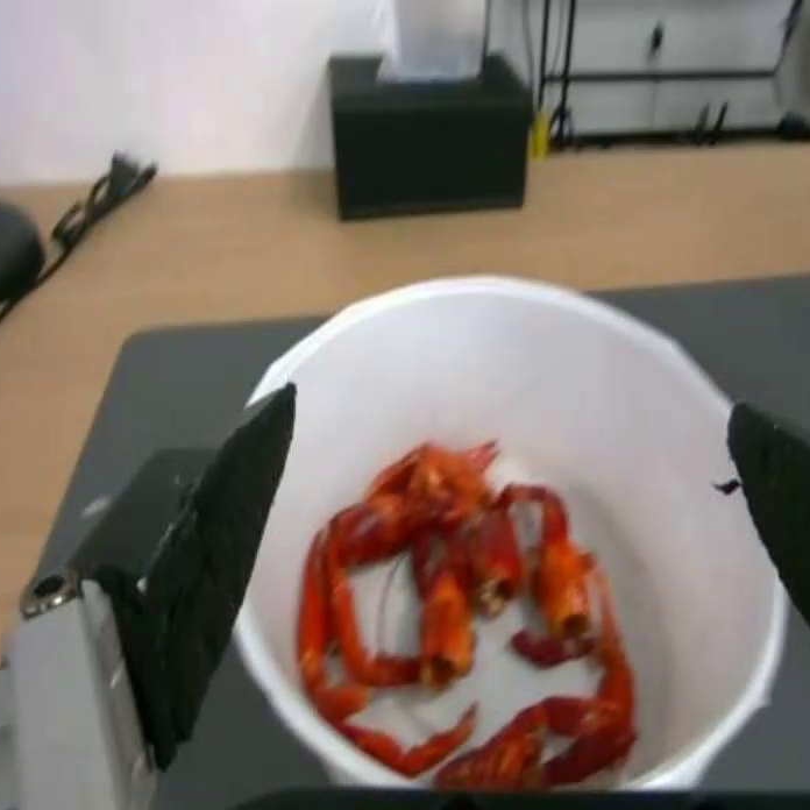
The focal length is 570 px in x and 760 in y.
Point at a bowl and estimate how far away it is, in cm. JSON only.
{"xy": [601, 411], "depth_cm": 31.5}
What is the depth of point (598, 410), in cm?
31.6
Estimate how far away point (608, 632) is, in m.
0.276
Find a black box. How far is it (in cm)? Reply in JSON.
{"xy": [421, 147], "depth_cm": 57.6}
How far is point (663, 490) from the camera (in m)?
0.286
